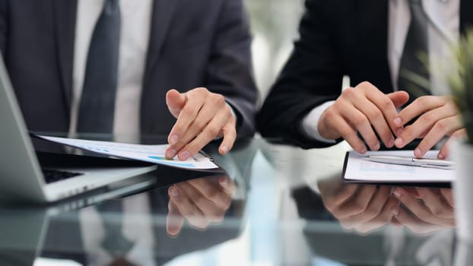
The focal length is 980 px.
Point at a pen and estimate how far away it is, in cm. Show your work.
Position in the image: (411, 161)
Endpoints: (364, 157), (454, 165)
Apparent span = √((454 - 364)² + (165 - 157)²) = 90 px
True span ≈ 13.0 cm
Distance from the camera = focal length · true span / apparent span = 980 · 13.0 / 90 = 141.6 cm
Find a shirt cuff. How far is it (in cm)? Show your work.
Position in the image: (314, 121)
Endpoints: (312, 138), (319, 105)
Apparent span = √((319 - 312)² + (138 - 105)²) = 34 px
True span ≈ 6.0 cm
Distance from the camera = focal length · true span / apparent span = 980 · 6.0 / 34 = 172.9 cm
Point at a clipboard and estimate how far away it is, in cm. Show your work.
Position in the image: (139, 153)
Endpoints: (31, 135), (223, 170)
Apparent span = √((223 - 31)² + (170 - 135)²) = 195 px
True span ≈ 27.5 cm
Distance from the camera = focal length · true span / apparent span = 980 · 27.5 / 195 = 138.2 cm
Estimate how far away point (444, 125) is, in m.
1.43
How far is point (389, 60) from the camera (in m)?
1.98
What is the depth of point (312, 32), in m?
2.07
